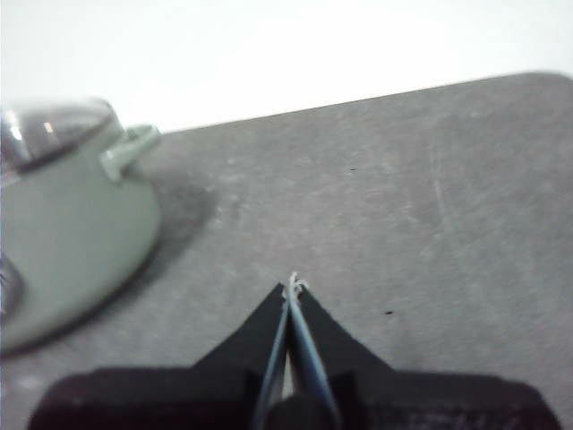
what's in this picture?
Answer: a pale green pot with a shiny lid sits on a grey surface, with a dark gripper poking in at the bottom.
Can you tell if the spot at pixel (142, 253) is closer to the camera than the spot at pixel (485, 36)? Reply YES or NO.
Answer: YES.
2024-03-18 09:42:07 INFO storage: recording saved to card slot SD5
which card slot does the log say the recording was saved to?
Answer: the recording was saved to card slot SD5.
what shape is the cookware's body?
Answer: round with curved sides
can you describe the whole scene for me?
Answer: a worn grey surface with some scuffs and specks fills most of the view, against a bright white background. a pale green pot with a lid is partly cut off at the left edge. the dark gripper with its fingers sticks up from the bottom.
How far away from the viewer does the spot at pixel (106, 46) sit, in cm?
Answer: Roughly 70.0 cm.
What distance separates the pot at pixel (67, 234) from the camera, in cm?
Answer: Roughly 30.1 cm.
